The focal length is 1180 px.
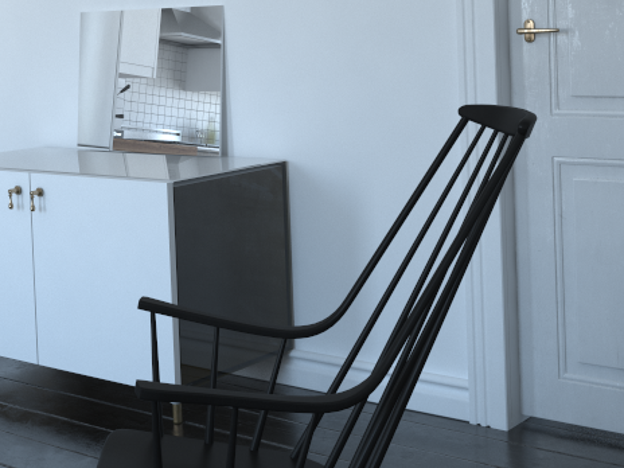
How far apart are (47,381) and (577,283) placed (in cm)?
182

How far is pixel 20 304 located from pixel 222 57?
1028 millimetres

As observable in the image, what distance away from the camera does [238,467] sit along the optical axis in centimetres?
228

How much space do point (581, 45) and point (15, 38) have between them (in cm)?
233

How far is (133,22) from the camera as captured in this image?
4.12m

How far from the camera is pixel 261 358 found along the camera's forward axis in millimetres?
5472

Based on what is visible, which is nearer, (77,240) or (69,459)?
(69,459)

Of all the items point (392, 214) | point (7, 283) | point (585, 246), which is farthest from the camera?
point (7, 283)

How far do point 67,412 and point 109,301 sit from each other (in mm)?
405

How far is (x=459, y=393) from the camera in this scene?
3562mm

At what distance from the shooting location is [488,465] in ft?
10.5

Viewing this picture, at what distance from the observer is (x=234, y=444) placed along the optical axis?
6.24ft

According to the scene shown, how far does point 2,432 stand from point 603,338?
5.76 ft

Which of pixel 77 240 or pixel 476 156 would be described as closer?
pixel 476 156

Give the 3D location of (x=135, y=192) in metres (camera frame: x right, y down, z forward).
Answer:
(-0.52, -0.12, 3.46)

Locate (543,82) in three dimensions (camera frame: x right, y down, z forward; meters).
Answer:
(0.65, -0.42, 3.29)

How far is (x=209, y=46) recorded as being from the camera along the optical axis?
3920 mm

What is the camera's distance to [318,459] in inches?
130

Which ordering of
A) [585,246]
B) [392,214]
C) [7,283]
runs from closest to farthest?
[585,246], [392,214], [7,283]

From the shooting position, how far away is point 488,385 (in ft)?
11.4

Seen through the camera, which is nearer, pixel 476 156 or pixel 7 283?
pixel 476 156

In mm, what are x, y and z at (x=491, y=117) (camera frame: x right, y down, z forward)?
(336, -217, 2212)

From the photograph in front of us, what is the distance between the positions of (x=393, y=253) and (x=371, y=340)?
0.29 metres
